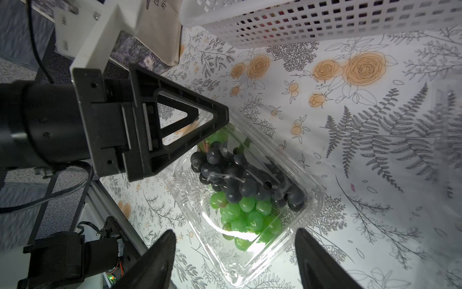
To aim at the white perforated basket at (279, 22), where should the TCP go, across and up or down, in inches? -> right by 2.2 and up by 4.9
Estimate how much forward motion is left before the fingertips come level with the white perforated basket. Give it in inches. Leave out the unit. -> 7.0
